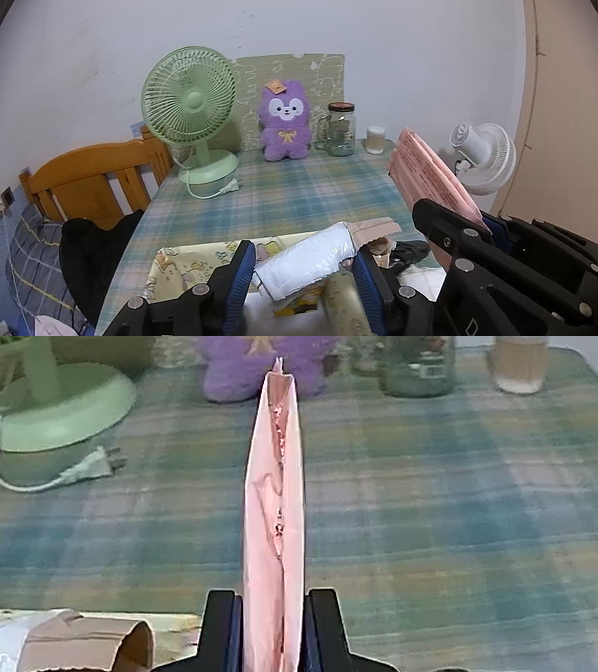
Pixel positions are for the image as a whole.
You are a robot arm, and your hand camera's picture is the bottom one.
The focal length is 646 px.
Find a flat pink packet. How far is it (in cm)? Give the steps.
Position in the image: (275, 524)
Edges: (241, 592), (305, 592)
Size in pixels = 305 − 241 = 64 px
Physical size ≈ 1.1 cm
Distance from the camera = focal length × physical size / size in pixels = 646 × 1.1 / 64 = 11.1 cm
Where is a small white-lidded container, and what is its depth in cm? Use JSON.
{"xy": [520, 351], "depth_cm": 58.9}
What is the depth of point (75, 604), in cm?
40.9
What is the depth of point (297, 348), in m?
0.615
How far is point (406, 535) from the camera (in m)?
0.440
